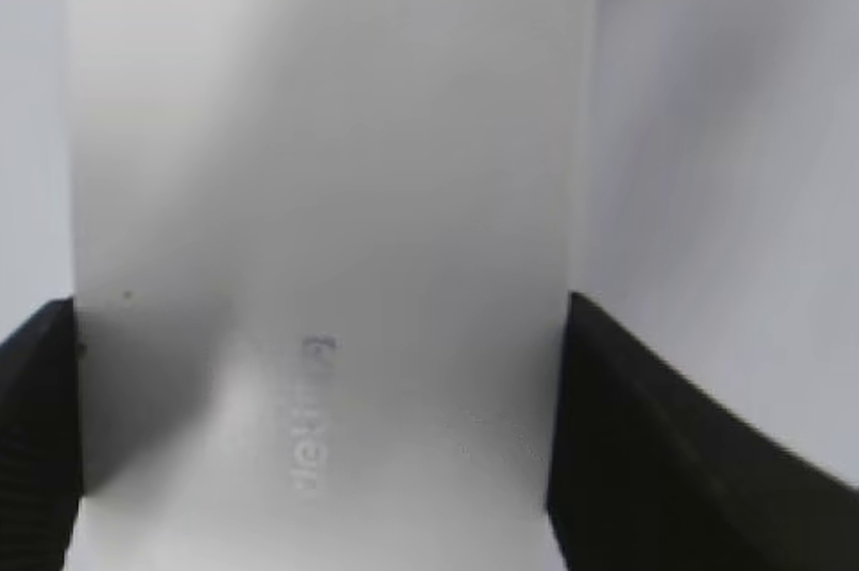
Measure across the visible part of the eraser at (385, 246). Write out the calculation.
True size ~ 6.1 cm
Edges: (74, 246), (570, 246)
Apparent size = 570 - 74 = 496 px
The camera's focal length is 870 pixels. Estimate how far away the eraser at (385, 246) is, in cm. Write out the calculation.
Distance = focal length * true size / apparent size = 870 * 6.1 / 496 = 10.7 cm
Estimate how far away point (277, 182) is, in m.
0.107
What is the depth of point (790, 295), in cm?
20.6
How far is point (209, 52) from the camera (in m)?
0.104
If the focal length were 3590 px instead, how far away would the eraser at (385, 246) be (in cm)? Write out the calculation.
Distance = focal length * true size / apparent size = 3590 * 6.1 / 496 = 44.2 cm
